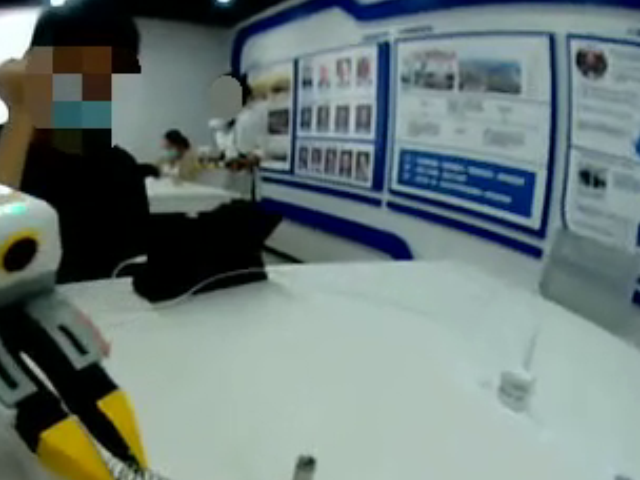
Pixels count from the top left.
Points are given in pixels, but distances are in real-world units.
* **the spot at (361, 110) distance from the spot at (500, 396):** 2.95 m.
* **the spot at (457, 129) behind the spot at (500, 396) (depth):** 2.06 m.
* **the spot at (161, 45) observed depth:** 4.35 m.
* **depth of the spot at (361, 110):** 3.16 m.
* **depth reading for the spot at (24, 396):** 0.17 m.
* **more remote of the spot at (491, 375) and the spot at (316, 41):** The spot at (316, 41).
